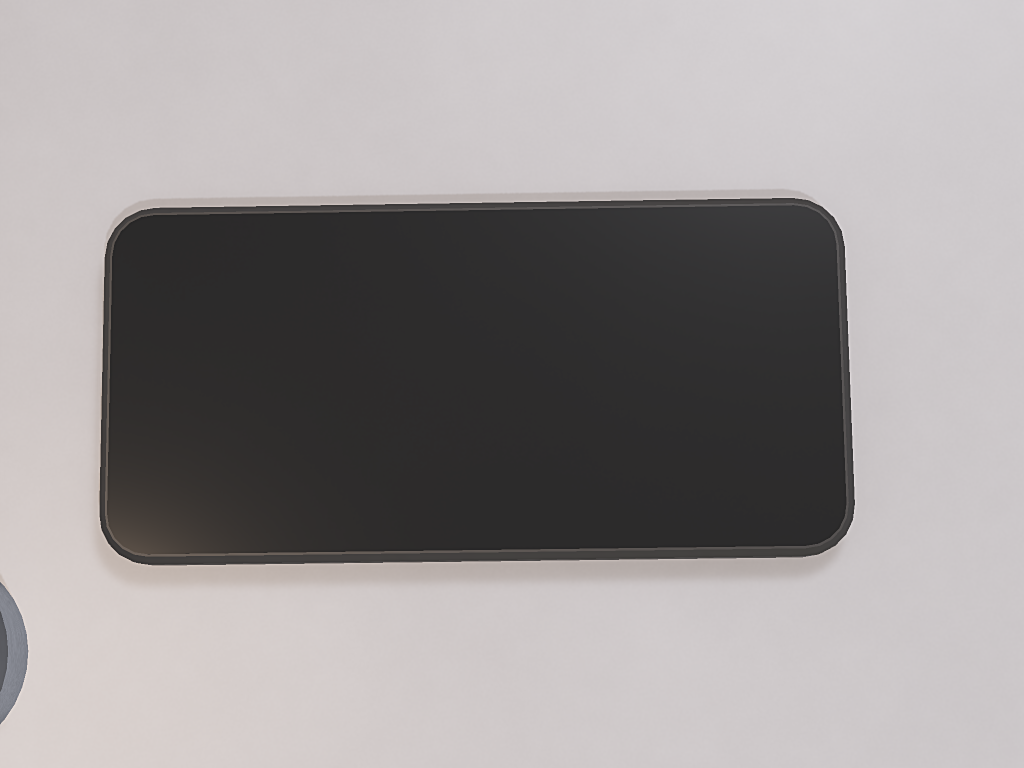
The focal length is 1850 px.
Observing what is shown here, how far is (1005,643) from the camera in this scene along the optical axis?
38.2cm

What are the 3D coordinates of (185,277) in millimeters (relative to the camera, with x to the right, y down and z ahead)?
(-68, -22, 388)

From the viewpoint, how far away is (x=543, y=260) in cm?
38.7

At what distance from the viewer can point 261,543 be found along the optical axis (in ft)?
1.244

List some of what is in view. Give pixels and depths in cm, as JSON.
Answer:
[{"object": "phone", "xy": [476, 382], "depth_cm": 38.3}]

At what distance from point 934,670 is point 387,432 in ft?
0.403

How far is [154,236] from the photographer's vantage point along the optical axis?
1.277ft

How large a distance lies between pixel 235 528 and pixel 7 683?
0.055 meters

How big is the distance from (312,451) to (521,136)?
0.082 meters

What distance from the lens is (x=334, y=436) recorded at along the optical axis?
382 mm

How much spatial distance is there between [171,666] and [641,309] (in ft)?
0.402

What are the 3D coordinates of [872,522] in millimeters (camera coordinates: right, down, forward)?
(75, 29, 386)

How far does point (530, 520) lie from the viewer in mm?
379

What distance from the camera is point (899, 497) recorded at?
38.7 cm

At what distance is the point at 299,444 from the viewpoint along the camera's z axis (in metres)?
0.382
